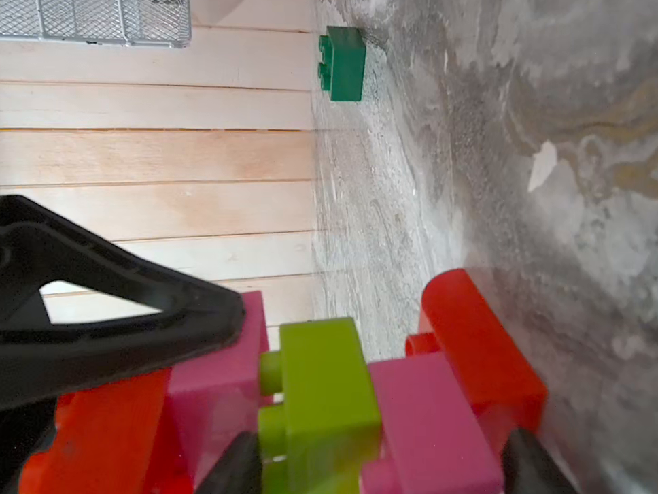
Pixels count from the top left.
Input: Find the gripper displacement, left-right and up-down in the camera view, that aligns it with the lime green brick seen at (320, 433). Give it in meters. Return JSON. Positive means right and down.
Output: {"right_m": -0.014, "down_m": -0.010}
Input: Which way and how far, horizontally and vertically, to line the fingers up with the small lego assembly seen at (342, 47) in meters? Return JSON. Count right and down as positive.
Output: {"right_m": -0.028, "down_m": -0.042}
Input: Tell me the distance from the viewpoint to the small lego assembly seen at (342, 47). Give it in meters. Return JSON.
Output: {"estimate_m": 0.260}
